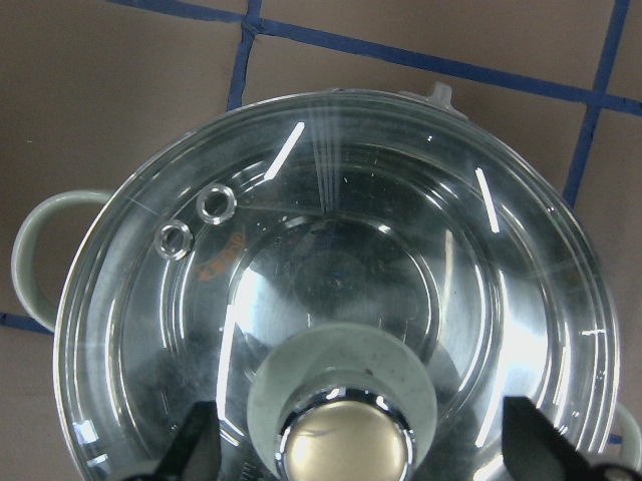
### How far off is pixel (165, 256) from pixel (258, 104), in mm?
79 millimetres.

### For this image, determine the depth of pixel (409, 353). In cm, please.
16.6 centimetres.

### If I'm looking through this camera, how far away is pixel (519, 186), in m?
0.190 metres.

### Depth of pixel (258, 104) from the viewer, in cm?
18.4 centimetres.

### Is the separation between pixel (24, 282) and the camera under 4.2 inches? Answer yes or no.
No.

